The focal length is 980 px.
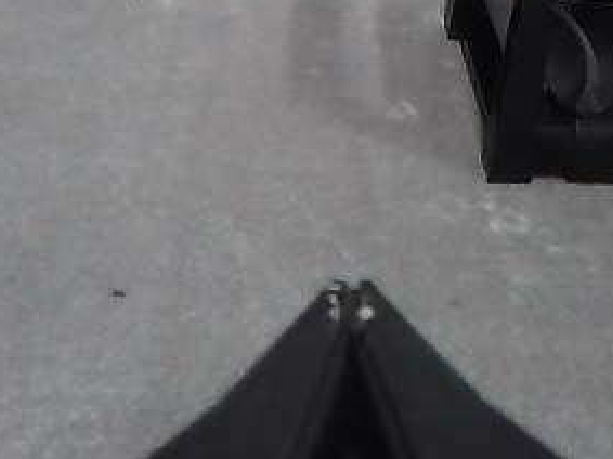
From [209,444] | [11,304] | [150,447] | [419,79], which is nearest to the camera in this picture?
[209,444]

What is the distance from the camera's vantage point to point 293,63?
398 mm

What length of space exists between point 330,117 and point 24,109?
112 millimetres

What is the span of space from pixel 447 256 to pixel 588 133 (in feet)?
0.240

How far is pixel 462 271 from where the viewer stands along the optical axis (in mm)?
308

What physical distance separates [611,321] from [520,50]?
9.0 cm

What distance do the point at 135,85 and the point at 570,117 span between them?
16.4 centimetres

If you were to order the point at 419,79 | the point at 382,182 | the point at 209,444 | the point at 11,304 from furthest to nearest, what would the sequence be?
the point at 419,79 > the point at 382,182 > the point at 11,304 > the point at 209,444

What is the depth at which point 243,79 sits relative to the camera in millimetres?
387

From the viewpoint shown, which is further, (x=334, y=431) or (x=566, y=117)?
(x=566, y=117)

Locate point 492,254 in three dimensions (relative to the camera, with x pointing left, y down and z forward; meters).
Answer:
(-0.060, 0.008, 0.316)

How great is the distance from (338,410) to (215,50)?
0.307 metres

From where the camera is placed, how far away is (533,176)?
349 millimetres

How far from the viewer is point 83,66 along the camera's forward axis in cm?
38.6

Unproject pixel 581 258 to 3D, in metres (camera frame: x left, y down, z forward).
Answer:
(-0.089, 0.009, 0.317)

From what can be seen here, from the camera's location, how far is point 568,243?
32.2 cm

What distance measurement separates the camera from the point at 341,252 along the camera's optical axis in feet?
1.024

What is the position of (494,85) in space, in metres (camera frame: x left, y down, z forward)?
(-0.069, -0.052, 0.352)

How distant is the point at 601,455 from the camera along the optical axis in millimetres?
259

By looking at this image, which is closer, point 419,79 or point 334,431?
point 334,431

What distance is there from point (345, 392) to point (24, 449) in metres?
0.160

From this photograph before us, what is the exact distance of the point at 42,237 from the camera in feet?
1.012

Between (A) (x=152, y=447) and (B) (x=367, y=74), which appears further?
(B) (x=367, y=74)
